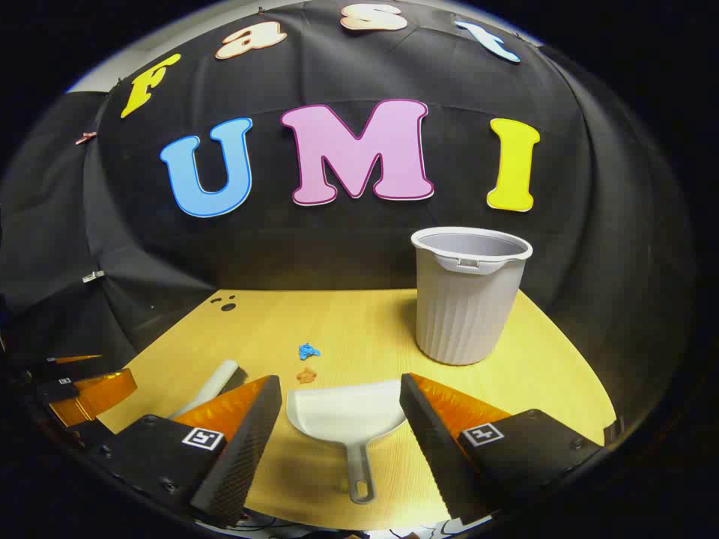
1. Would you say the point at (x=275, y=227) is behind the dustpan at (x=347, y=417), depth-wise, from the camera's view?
yes
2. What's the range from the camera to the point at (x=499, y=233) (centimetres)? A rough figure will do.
about 48 cm
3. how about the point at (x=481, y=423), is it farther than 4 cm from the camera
yes
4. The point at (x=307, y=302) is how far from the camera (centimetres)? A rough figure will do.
about 72 cm
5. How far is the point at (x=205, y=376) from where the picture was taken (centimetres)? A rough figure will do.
about 40 cm
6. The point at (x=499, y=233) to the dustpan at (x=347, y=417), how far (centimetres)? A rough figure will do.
about 52 cm
